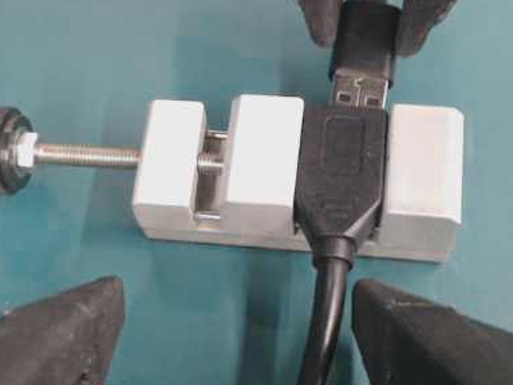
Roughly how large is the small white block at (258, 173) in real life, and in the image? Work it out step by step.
Physical span ≈ 2.8 cm
Edges: (253, 233), (265, 96)
Apparent span = √((265 - 253)² + (233 - 96)²) = 138 px
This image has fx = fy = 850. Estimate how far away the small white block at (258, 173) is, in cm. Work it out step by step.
Distance from the camera = focal length × physical span / apparent span = 850 × 2.8 / 138 = 17.2 cm
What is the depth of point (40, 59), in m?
0.211
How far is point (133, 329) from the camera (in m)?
0.180
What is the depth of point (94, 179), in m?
0.196
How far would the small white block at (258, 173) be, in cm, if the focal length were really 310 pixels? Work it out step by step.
Distance from the camera = focal length × physical span / apparent span = 310 × 2.8 / 138 = 6.3 cm
